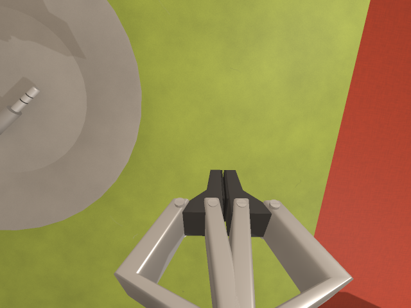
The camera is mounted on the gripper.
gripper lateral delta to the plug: 7.3 inches left.
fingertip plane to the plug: 3.1 inches.
